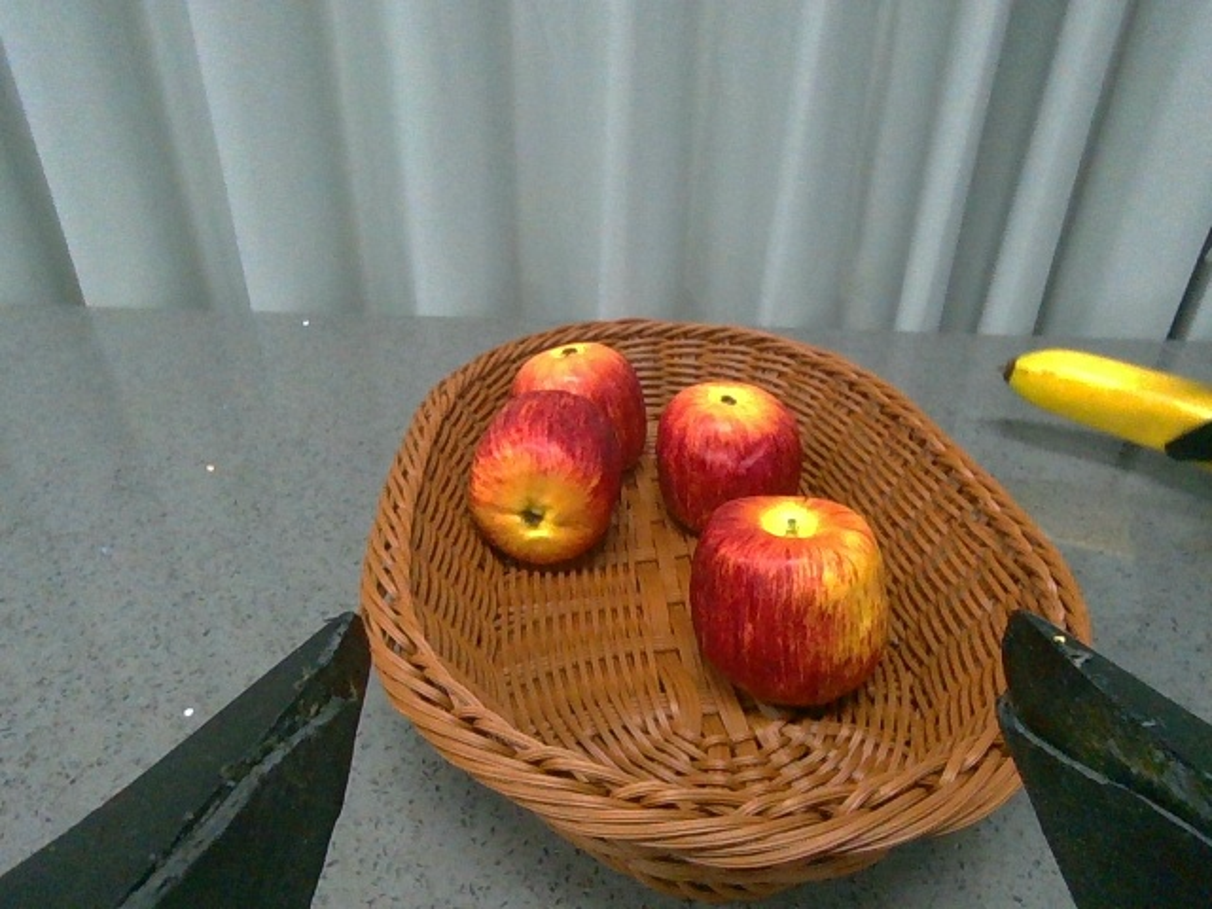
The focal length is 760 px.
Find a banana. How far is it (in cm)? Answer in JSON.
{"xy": [1150, 408], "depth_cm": 41.9}
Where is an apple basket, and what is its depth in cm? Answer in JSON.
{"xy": [561, 682], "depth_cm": 27.7}
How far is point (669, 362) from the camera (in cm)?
45.9
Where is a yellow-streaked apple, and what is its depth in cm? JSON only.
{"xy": [544, 483], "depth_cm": 30.7}
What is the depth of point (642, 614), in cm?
31.5
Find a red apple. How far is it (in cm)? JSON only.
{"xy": [788, 601], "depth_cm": 23.5}
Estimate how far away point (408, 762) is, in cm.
25.7
